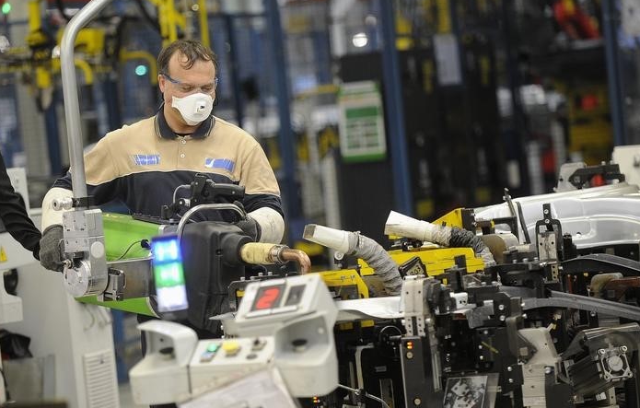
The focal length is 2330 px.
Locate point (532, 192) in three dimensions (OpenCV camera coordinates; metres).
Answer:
(2.47, -0.13, 27.16)

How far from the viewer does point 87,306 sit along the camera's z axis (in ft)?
40.8

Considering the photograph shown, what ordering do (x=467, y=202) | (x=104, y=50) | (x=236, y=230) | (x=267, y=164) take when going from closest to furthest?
(x=236, y=230), (x=267, y=164), (x=104, y=50), (x=467, y=202)

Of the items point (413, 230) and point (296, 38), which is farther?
point (296, 38)

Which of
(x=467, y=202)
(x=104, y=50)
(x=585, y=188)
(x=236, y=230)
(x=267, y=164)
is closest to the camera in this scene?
(x=236, y=230)

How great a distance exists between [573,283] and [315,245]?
1355 cm

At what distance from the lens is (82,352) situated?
12.4m

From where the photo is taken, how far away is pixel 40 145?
2149 cm

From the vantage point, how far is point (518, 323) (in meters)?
7.46

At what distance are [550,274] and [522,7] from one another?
17047 mm

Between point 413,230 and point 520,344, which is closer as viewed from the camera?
point 520,344

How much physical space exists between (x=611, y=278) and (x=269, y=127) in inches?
837

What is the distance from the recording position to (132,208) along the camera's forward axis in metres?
8.25

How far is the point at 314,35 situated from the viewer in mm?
26816

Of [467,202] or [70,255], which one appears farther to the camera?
[467,202]

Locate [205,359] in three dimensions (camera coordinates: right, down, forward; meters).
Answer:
(-0.28, 0.39, 5.79)

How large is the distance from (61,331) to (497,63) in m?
14.3

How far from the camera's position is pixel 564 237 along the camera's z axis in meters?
9.62

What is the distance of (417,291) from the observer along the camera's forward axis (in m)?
6.92

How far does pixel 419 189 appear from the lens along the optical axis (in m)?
24.3

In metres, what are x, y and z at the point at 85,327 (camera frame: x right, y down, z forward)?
(-1.25, 0.66, 12.42)

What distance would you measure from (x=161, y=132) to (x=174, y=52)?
38cm

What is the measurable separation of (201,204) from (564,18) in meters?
18.3
